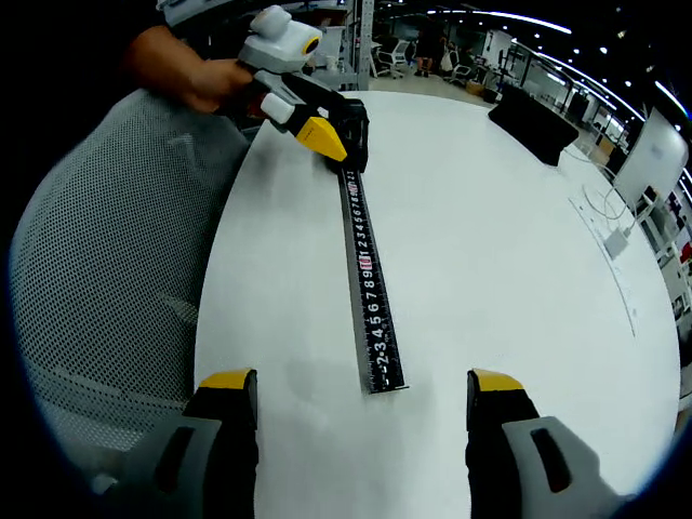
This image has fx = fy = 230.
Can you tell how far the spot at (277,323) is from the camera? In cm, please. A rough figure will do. 17 centimetres
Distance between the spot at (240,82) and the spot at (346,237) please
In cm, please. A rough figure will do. 20 centimetres
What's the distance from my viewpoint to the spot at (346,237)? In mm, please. 208 millimetres
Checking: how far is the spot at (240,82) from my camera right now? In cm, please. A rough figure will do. 16 centimetres
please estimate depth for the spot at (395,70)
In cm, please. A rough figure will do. 310 centimetres
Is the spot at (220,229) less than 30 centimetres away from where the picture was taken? Yes
